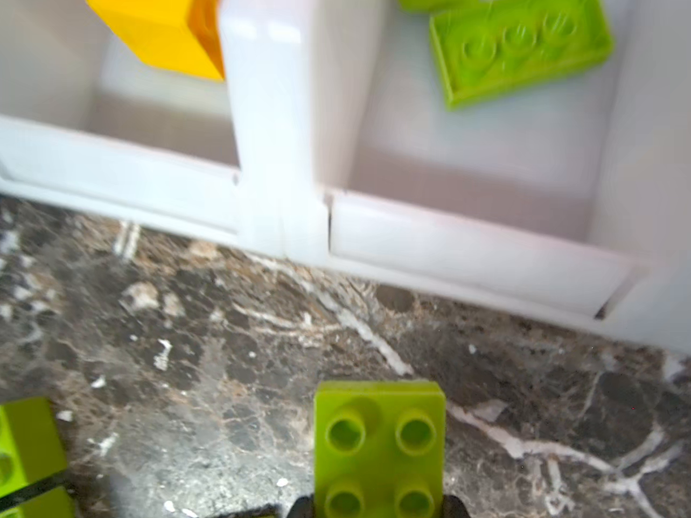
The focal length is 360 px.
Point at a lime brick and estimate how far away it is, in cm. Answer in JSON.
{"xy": [378, 421], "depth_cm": 8.4}
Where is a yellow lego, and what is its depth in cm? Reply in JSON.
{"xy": [159, 11], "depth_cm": 12.8}
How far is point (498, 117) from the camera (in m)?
0.149
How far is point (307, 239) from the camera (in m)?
0.117
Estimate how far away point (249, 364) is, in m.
0.156
